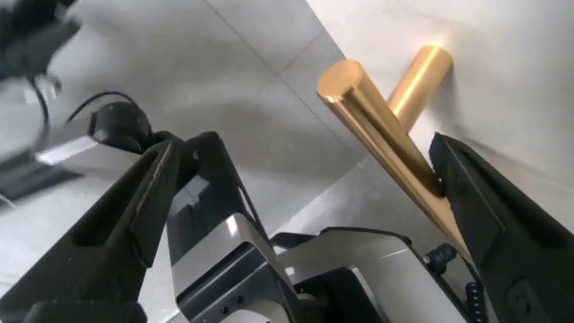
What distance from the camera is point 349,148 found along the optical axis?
3.218 feet

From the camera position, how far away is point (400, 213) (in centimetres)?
87.0

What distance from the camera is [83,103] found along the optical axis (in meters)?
0.678

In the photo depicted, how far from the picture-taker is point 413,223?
83.4cm
